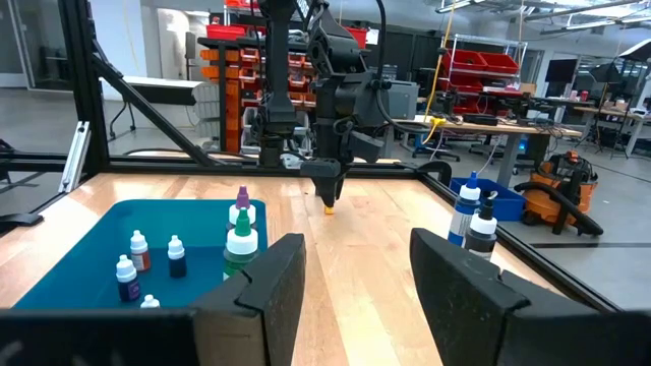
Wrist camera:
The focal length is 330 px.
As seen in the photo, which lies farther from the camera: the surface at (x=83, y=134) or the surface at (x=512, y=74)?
The surface at (x=512, y=74)
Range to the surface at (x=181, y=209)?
Roughly 0.4 meters
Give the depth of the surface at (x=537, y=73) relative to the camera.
Roughly 4.6 meters
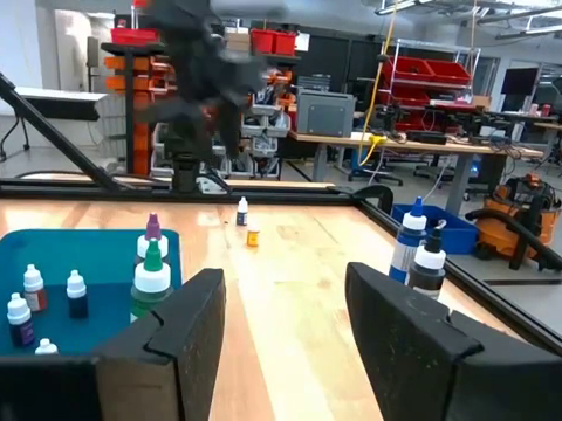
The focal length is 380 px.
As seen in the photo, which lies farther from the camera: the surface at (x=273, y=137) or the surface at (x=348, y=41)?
The surface at (x=348, y=41)
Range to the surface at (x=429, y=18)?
Roughly 4.7 meters
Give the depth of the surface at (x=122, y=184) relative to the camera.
Roughly 0.7 meters
